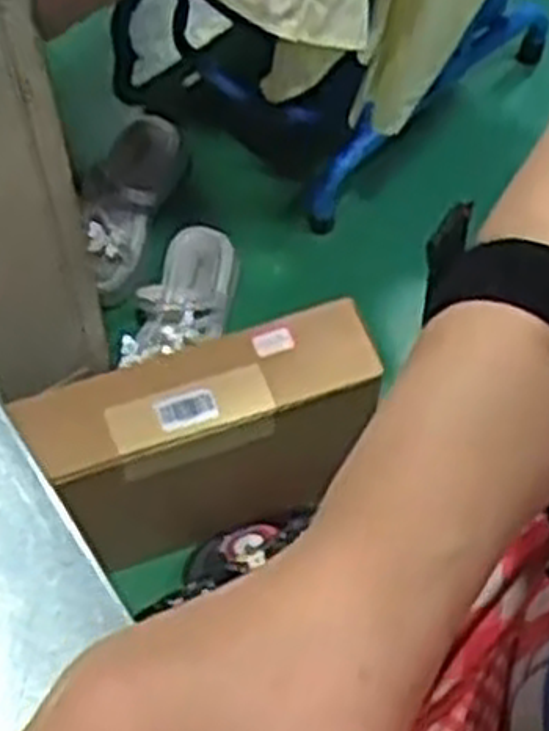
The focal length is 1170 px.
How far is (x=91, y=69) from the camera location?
1339 mm

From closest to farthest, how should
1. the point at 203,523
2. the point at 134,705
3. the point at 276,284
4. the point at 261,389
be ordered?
1. the point at 134,705
2. the point at 261,389
3. the point at 203,523
4. the point at 276,284

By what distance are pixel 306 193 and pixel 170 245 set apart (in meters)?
0.175

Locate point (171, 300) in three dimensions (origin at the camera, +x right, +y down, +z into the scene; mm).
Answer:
(-108, -67, 1240)

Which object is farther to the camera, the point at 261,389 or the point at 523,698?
the point at 261,389

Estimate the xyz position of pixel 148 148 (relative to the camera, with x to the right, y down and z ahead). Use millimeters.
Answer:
(-136, -232, 1290)

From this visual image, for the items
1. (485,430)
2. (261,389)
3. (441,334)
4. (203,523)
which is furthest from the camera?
(203,523)

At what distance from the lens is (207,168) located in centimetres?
133.9

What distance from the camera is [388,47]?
1.036 metres

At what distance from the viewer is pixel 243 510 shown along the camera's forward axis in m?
1.106

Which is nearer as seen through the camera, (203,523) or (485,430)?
(485,430)

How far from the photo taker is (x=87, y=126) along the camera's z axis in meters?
1.366

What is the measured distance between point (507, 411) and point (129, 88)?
115.7 cm

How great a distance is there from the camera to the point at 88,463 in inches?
37.50

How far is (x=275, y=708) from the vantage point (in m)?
0.242

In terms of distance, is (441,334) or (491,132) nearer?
(441,334)

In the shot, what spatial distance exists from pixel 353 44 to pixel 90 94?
0.482 m

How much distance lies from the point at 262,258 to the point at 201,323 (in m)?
0.158

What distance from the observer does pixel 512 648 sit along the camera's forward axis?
391mm

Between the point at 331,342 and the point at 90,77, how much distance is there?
1.711 feet

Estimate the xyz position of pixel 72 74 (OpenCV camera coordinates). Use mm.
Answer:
(-223, -319, 1330)

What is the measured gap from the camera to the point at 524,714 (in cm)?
36.7

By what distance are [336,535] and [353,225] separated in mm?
1131
